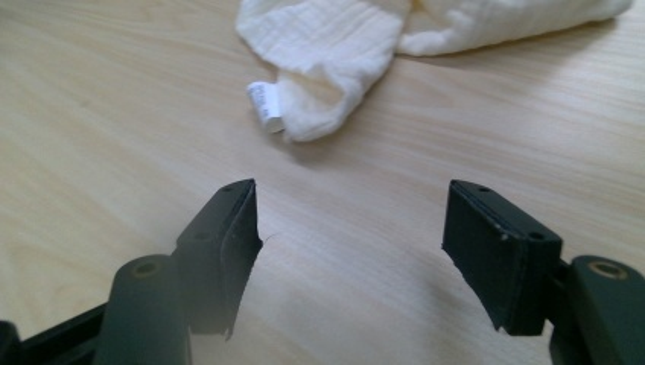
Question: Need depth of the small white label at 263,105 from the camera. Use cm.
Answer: 16.2

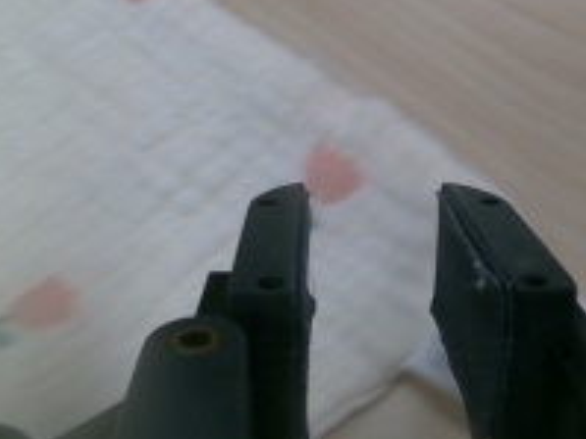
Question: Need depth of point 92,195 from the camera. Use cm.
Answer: 17.2

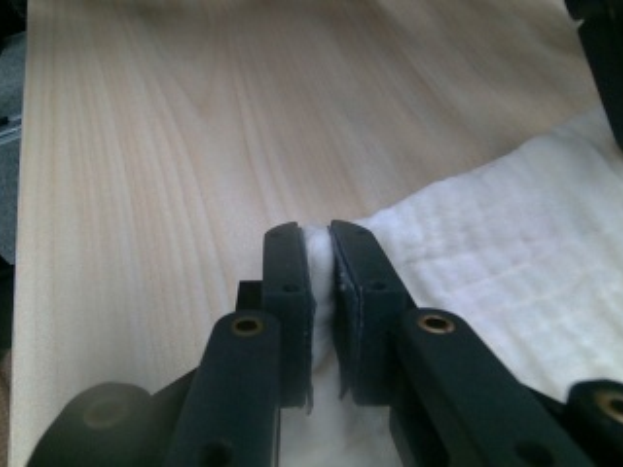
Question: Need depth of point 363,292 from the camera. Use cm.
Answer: 7.4

